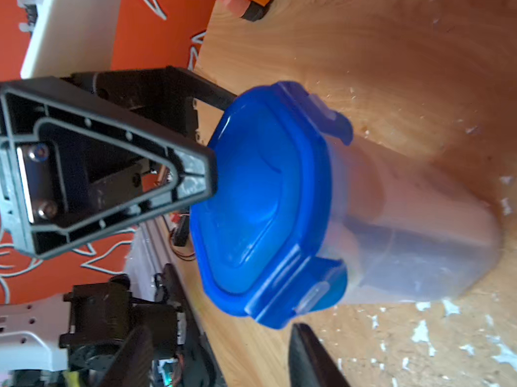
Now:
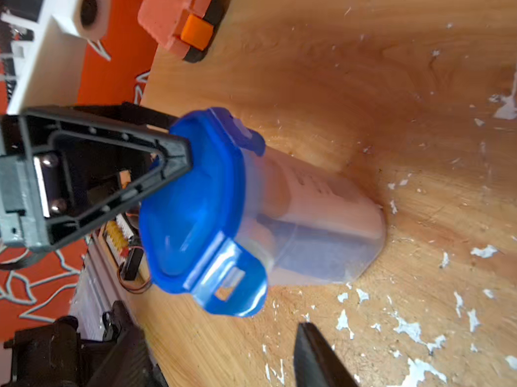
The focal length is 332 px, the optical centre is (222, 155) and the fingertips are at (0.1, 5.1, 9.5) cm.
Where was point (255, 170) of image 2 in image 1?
[340, 163]
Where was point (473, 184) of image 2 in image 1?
out of view
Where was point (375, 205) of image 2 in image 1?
[480, 203]
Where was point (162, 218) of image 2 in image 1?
[219, 219]
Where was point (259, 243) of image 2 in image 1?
[347, 256]
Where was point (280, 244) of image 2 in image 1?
[370, 257]
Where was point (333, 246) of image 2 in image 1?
[436, 259]
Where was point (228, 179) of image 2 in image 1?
[307, 176]
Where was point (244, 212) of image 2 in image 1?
[329, 219]
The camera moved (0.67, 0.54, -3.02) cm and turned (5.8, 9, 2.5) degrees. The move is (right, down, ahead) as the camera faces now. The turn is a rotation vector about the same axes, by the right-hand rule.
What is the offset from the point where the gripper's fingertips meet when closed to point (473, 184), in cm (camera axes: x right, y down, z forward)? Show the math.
Same point in image 1: out of view, so can't triangulate
Depth by eye ≈ 18.8 cm
Right of the camera = (x - centre x) × depth / focal length = (473 - 222) × 18.8 / 332 = 14.2 cm
Down from the camera = (y - centre y) × depth / focal length = (184 - 155) × 18.8 / 332 = 1.6 cm
Offset = (right, down, depth) - fingertips = (14.2, 1.6, 18.8) - (0.1, 5.1, 9.5) = (14.1, -3.5, 9.3) cm
Between the fingers? no
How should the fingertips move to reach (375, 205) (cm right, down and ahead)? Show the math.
Same point in image 1: (480, 203)
Lens distortion: small
Corrected for the turn = (480, 203) rotated by (-5.8, -9, -2.5) degrees = (411, 222)
Shift in x = 411 - 375 = 36 px
Pixels from centre = 411 - 222 = 189 px
Depth = (focal length × move right - pixels from centre × move ahead) / shift = (332 × 0.67 - 189 × (-3.02)) / 36 = (222.44 - (-570.78)) / 36 = 793.22 / 36 = 22.0 cm
Right of the camera ≈ 10.2 cm
Down from the camera ≈ 3.1 cm
Offset = (right, down, depth) - fingertips = (10.2, 3.1, 22.0) - (0.1, 5.1, 9.5) = (10.1, -2.0, 12.5) cm
Between the fingers? no
